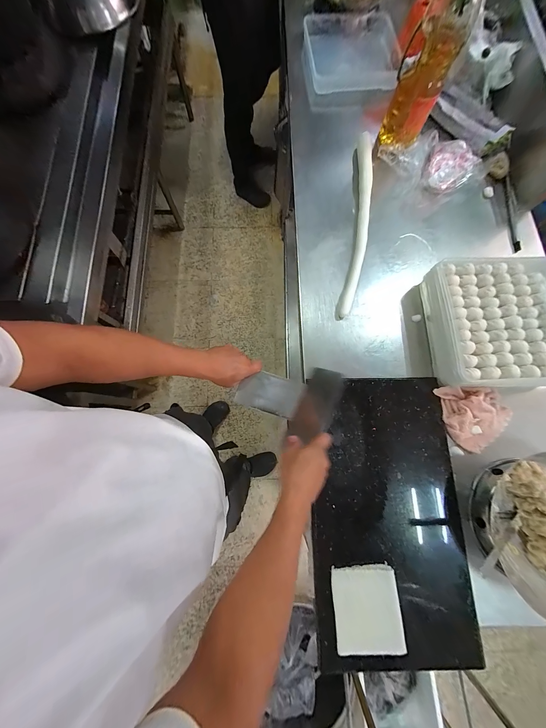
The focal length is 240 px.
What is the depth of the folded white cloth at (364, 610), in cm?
45.4
